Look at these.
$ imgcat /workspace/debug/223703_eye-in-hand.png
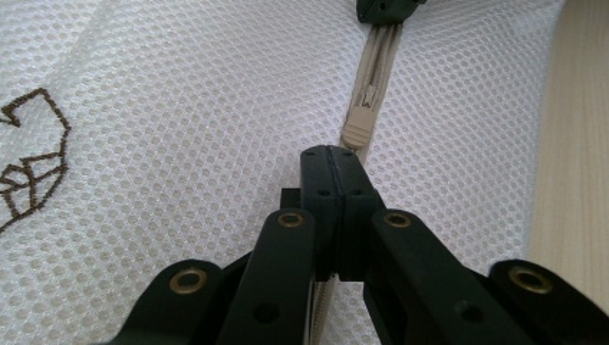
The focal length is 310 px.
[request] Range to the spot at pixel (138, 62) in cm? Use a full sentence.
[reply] From the viewpoint of this photo, the spot at pixel (138, 62) is 12.3 cm away.
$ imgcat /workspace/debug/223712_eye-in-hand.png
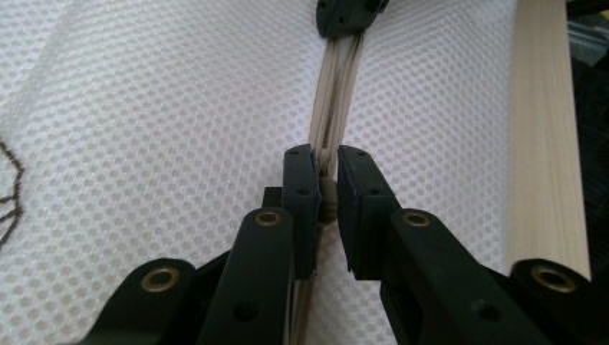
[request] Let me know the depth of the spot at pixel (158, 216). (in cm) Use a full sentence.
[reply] The range from the camera to the spot at pixel (158, 216) is 10.9 cm.
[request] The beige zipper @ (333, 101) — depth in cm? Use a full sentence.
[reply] In camera coordinates, the beige zipper @ (333, 101) has a depth of 13.4 cm.
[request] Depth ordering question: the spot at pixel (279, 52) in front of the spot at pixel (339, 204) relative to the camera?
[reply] Nope
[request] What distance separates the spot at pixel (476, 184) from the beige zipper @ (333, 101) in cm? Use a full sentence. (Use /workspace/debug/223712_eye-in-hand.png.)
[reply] The straight-line distance between the spot at pixel (476, 184) and the beige zipper @ (333, 101) is 6.9 cm.
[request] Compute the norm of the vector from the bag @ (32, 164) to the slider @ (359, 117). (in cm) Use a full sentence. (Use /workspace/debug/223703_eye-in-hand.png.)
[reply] Taking depth into account, the bag @ (32, 164) and the slider @ (359, 117) are 12.0 cm apart.
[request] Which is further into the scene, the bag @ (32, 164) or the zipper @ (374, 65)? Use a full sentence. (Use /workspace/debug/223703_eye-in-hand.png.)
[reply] Of the bag @ (32, 164) and the zipper @ (374, 65), the more distant from the viewpoint is the zipper.
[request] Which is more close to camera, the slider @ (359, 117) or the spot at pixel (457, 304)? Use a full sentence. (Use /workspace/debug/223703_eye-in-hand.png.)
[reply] Weighing the slider @ (359, 117) against the spot at pixel (457, 304) for camera distance, the nearer is the spot at pixel (457, 304).
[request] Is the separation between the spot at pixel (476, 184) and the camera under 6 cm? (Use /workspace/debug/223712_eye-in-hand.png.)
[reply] Nope
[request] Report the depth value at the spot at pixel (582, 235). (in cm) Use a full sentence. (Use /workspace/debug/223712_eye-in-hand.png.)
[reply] The camera is separated from the spot at pixel (582, 235) by 12.9 cm.
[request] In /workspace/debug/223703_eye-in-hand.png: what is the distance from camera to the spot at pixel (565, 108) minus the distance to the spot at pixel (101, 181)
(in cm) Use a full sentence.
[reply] With the spot at pixel (101, 181) set to zero depth, the spot at pixel (565, 108) sits at 3.8 cm.
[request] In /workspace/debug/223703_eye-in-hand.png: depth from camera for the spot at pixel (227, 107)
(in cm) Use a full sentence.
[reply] The camera sees the spot at pixel (227, 107) at a depth of 12.3 cm.
